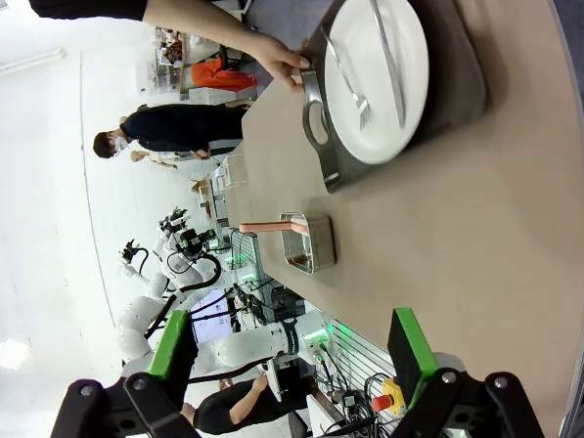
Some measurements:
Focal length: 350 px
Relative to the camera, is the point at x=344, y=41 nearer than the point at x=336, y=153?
yes

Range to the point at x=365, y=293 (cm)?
62.5

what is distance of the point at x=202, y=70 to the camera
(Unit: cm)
387.0

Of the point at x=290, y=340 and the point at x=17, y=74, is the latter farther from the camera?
yes

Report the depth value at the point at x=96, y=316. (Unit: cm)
421.9

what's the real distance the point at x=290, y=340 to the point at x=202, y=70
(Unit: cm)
363.4

